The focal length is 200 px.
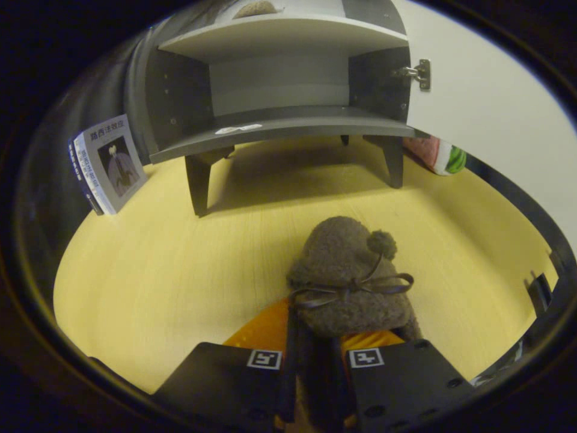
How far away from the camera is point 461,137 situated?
13.5cm

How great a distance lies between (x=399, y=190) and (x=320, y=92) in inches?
13.87

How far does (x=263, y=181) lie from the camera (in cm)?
35.0

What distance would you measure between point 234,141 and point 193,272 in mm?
182

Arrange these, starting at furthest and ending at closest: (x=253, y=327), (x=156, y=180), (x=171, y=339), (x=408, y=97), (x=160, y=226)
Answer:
1. (x=156, y=180)
2. (x=160, y=226)
3. (x=408, y=97)
4. (x=171, y=339)
5. (x=253, y=327)

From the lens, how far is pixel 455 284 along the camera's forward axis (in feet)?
0.503

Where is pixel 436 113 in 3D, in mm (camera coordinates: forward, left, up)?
(159, -174, 151)

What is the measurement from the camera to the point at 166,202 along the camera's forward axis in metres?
0.344

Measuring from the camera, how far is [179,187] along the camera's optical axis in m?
0.383

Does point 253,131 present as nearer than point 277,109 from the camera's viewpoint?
Yes

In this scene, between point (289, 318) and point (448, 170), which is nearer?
point (289, 318)

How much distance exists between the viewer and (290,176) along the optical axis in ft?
1.166

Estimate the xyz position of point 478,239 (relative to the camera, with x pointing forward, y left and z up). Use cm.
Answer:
(19.0, -28.2, -3.7)

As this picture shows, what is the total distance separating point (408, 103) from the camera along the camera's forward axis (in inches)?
8.18

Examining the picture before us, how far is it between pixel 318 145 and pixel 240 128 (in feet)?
0.968

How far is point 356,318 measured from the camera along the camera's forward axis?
0.294ft

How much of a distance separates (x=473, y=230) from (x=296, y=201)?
29.3cm

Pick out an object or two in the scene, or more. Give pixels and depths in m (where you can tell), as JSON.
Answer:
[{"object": "yellow counter", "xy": [163, 264], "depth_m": 0.226}, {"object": "small fluffy ball", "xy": [381, 242]}, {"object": "fuzzy brown shoe", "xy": [347, 282]}, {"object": "small white sticker", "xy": [232, 129], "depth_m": 0.218}, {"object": "book", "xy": [107, 163]}, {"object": "metal hinge", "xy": [419, 73]}]
